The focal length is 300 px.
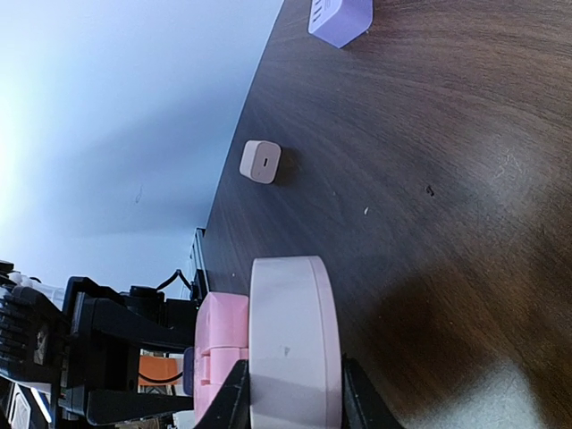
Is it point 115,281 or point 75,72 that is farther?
point 115,281

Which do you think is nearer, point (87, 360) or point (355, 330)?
point (87, 360)

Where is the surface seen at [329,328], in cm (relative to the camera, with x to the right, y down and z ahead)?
(1.2, 3.5, 8.8)

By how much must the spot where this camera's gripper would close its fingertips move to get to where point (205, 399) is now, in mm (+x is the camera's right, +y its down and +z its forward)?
(-36, 21, 12)

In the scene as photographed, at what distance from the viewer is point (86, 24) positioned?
14.09 inches

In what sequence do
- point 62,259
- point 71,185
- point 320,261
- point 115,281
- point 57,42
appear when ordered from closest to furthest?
point 320,261 → point 57,42 → point 71,185 → point 62,259 → point 115,281

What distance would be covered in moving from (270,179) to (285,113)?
7.5 cm

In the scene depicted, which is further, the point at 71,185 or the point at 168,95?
the point at 71,185

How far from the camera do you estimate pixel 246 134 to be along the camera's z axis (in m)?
0.44

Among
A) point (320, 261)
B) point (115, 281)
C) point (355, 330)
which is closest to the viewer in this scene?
point (320, 261)

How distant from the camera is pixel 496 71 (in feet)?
0.36

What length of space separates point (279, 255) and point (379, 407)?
21.9 centimetres

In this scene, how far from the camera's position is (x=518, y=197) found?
99 mm

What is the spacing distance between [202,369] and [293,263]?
5.8cm

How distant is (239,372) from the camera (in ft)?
0.27

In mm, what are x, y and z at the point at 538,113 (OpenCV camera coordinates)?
(103, -41, 92)

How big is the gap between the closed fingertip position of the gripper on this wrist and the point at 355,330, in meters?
0.09

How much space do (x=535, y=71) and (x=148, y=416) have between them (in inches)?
9.92

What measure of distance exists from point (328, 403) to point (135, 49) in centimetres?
54.1

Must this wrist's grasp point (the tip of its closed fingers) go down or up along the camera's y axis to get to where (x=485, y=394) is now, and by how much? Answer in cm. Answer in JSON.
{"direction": "down", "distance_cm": 2.1}

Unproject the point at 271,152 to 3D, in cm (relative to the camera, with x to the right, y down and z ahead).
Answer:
(-2.0, -6.2, 30.8)

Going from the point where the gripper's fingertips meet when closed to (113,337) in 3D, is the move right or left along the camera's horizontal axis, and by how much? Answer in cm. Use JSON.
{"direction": "left", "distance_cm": 10.2}

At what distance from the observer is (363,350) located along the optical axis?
0.16 meters

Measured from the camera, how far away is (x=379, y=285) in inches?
6.40

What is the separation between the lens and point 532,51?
92 mm

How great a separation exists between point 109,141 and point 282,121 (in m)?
0.36

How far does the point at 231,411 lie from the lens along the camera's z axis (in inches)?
2.46
